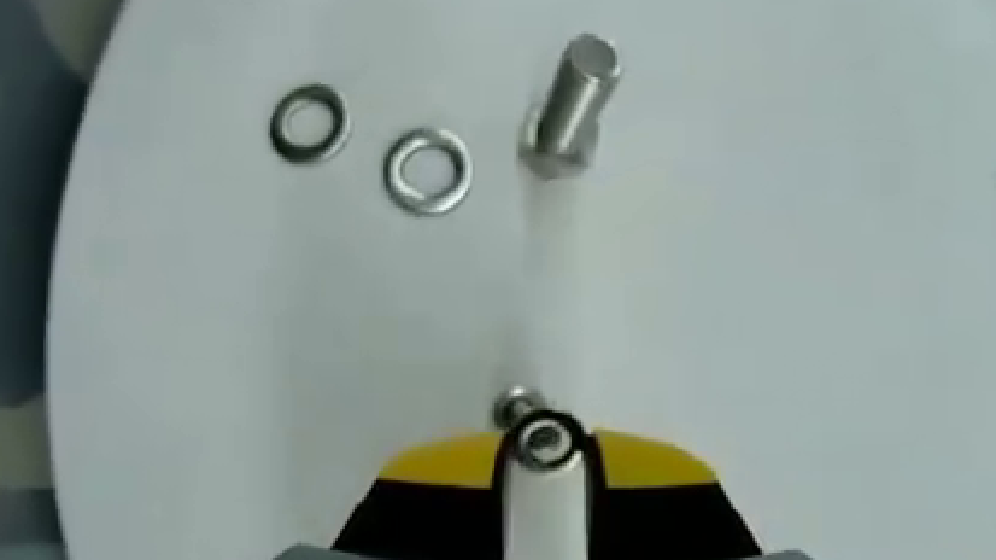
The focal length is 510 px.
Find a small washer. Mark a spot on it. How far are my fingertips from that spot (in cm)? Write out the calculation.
Where the fingertips would meet: at (546, 444), depth ≈ 12.5 cm
Small washer: at (420, 201), depth ≈ 19.5 cm
Forward = object depth - fingertip depth = 19.5 - 12.5 = 7.0 cm
Right of the fingertips ≈ -4.7 cm
Down from the fingertips ≈ -6.5 cm
Straight-line distance = √(forward² + right² + down²) = √(7.0² + (-4.7)² + (-6.5)²) = 10.6 cm
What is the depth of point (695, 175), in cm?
21.7
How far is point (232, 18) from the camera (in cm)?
20.7
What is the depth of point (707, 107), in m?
0.228
